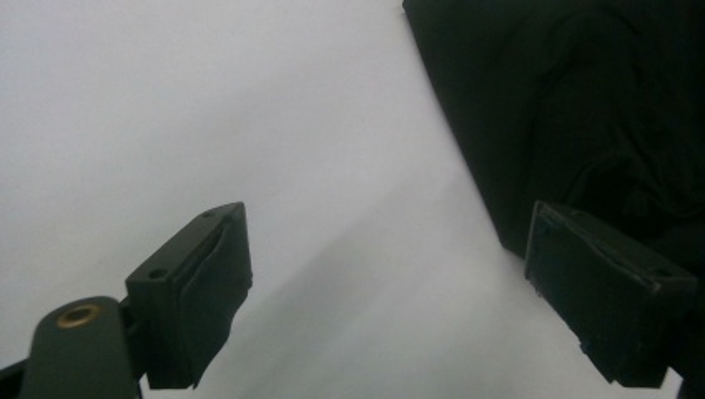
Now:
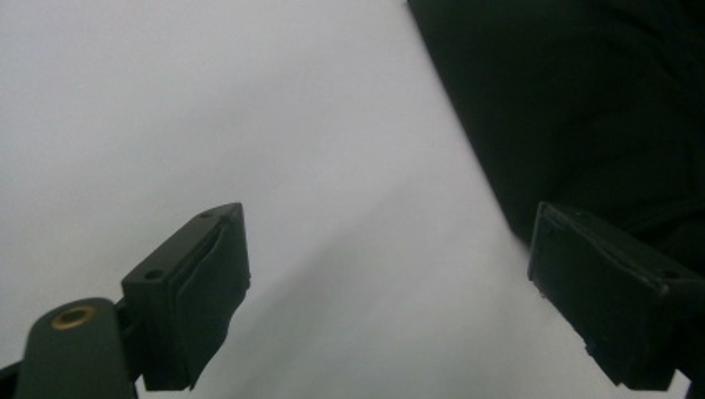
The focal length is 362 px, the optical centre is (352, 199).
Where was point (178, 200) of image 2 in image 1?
[180, 206]
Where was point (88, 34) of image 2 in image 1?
[92, 43]
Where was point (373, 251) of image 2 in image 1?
[370, 257]
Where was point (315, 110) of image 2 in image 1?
[313, 119]
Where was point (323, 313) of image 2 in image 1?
[322, 317]
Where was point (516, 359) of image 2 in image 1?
[509, 362]
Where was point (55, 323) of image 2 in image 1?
on the gripper
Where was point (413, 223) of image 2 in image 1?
[409, 229]
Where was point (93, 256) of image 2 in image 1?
[96, 261]
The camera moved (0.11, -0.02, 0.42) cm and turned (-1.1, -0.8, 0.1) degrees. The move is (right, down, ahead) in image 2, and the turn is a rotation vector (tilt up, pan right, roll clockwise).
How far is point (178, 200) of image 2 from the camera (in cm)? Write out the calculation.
Same point in image 1: (180, 206)
Lens distortion: small
Without the rotation = (180, 206) rotated by (1.1, 0.8, -0.1) degrees = (186, 199)
Parallax in x = 186 - 178 = 8 px, too small to triangulate
Estimated depth: about 14.8 cm
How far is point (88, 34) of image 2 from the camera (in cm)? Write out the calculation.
Same point in image 1: (92, 43)
Lens distortion: small
Without the rotation = (92, 43) rotated by (1.1, 0.8, -0.1) degrees = (97, 37)
Parallax in x = 97 - 88 = 9 px, too small to triangulate
Estimated depth: about 18.0 cm
